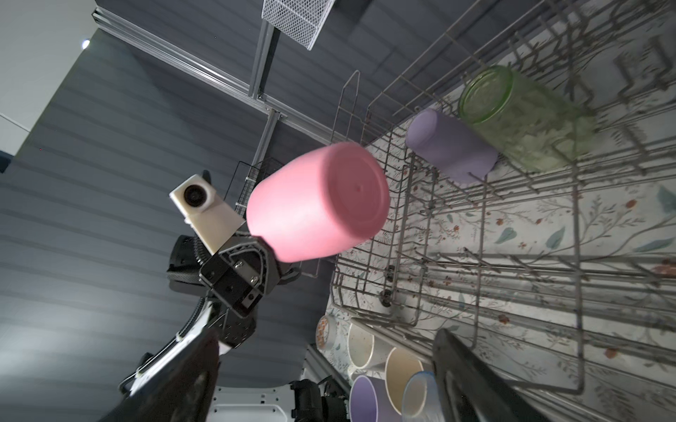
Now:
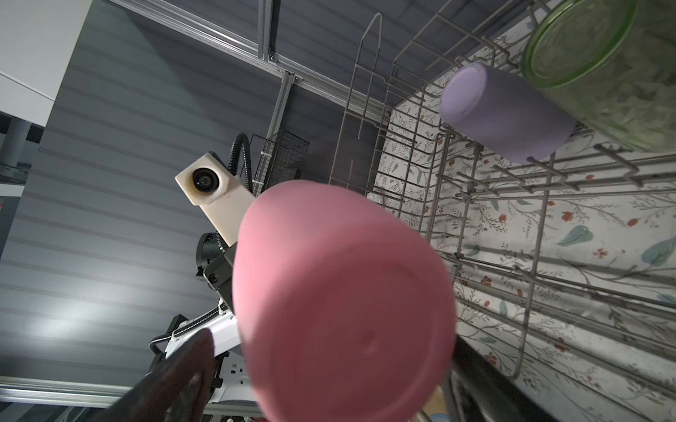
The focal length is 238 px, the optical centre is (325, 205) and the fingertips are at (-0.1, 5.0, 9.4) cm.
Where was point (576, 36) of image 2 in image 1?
[486, 96]
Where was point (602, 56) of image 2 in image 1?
[500, 107]
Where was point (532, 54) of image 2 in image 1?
[464, 103]
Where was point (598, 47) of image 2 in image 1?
[497, 101]
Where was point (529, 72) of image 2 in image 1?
[463, 115]
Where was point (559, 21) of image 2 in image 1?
[477, 86]
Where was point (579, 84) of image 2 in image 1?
[494, 125]
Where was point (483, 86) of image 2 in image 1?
[435, 123]
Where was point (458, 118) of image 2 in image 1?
[419, 145]
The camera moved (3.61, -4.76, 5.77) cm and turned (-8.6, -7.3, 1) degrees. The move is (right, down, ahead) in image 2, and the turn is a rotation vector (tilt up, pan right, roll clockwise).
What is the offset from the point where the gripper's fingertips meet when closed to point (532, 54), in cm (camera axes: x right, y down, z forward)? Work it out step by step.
Same point in image 1: (464, 103)
Lens distortion: small, but non-square pixels can throw off triangulation
Depth ~ 18.4 cm
Right of the camera ~ 16.1 cm
Down from the camera ~ -11.0 cm
From the fingertips = (right, down, depth) - fingertips = (16.1, -11.0, 18.4) - (-0.1, 5.0, 9.4) = (16.2, -16.0, 9.0) cm
Between the fingers? no
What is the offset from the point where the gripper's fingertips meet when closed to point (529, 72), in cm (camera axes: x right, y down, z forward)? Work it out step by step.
Same point in image 1: (463, 115)
Lens distortion: small
Corrected for the turn = (463, 115) rotated by (8.6, 7.3, -1) degrees = (518, 57)
Parallax in y = 57 - 72 = -15 px
Pixels from centre = 57 - 205 = -148 px
Depth = (focal length * move down - pixels from centre * move ahead) / parallax = (238 * (-4.76) - (-148) * 5.77) / (-15) = (-1132.88 - (-853.96)) / (-15) = -278.92 / (-15) = 18.6 cm
Right of the camera ~ 16.0 cm
Down from the camera ~ -9.8 cm
From the fingertips = (right, down, depth) - fingertips = (16.0, -9.8, 18.6) - (-0.1, 5.0, 9.4) = (16.1, -14.8, 9.2) cm
Between the fingers? no
